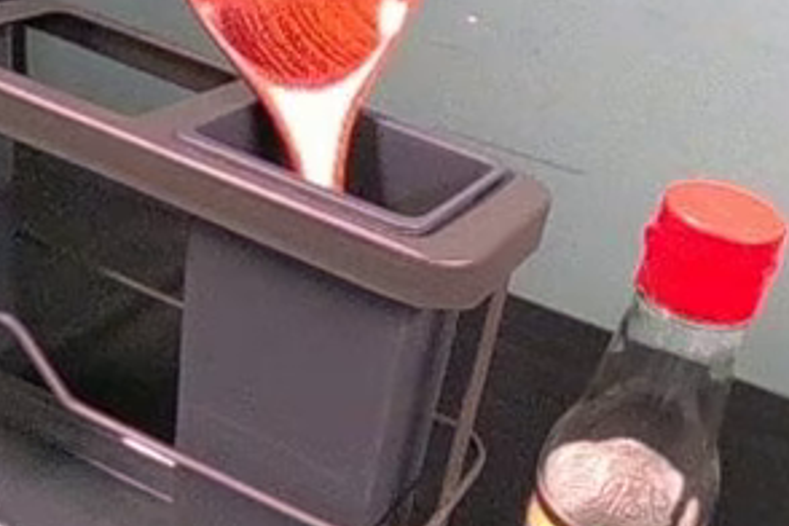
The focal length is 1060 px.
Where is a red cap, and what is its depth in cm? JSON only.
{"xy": [717, 237], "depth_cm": 22.9}
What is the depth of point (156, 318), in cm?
46.7
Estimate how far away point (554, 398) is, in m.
0.473
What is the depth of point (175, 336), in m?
0.456
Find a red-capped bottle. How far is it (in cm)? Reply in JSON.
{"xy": [629, 470], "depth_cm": 26.3}
